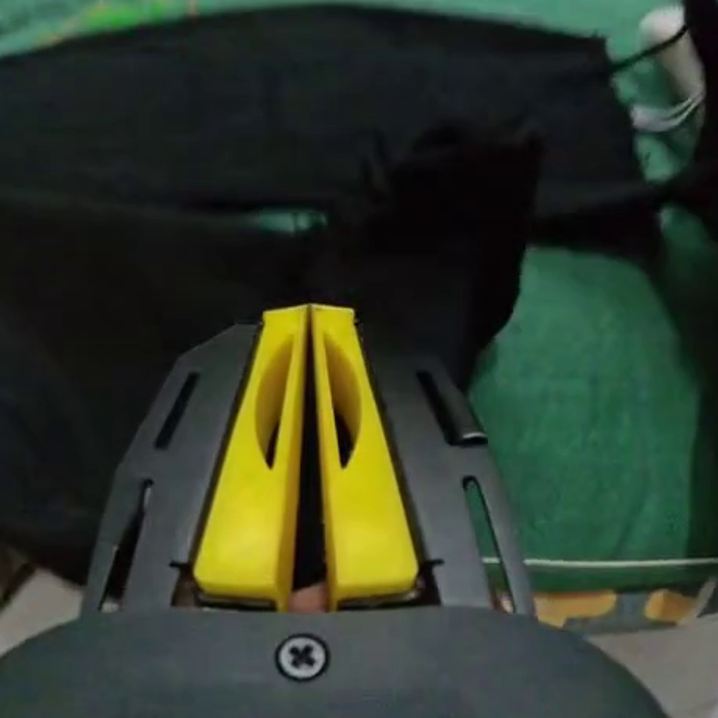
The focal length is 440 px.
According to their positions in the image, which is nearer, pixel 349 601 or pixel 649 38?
pixel 349 601

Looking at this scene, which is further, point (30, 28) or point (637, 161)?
point (30, 28)

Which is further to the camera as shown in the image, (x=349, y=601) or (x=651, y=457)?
(x=651, y=457)

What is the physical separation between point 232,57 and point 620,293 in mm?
381

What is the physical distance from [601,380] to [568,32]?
0.369 metres

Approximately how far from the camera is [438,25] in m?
0.344

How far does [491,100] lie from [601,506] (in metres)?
0.306

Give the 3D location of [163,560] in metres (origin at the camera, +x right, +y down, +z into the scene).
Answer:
(-0.030, 0.032, 0.061)

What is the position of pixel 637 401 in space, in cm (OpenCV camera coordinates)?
(16.5, 2.7, 23.4)

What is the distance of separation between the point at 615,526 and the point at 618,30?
0.489 metres

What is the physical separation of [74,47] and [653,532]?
2.294 ft

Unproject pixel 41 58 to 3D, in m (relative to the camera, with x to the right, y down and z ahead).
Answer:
(-0.381, -0.364, 0.370)

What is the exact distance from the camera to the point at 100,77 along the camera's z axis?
0.346 meters

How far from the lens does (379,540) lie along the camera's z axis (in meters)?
0.068

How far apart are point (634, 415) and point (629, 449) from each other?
0.020 metres

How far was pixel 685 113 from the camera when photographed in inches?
11.91

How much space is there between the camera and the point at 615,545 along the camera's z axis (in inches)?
8.40

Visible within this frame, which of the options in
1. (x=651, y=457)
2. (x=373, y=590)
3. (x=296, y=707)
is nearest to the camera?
(x=296, y=707)

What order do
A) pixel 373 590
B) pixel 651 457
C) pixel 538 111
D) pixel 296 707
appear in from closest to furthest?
pixel 296 707
pixel 373 590
pixel 651 457
pixel 538 111

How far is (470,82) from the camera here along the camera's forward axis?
12.74 inches

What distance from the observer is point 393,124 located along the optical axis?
310mm

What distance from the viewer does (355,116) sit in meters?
0.315

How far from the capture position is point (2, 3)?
0.463 m
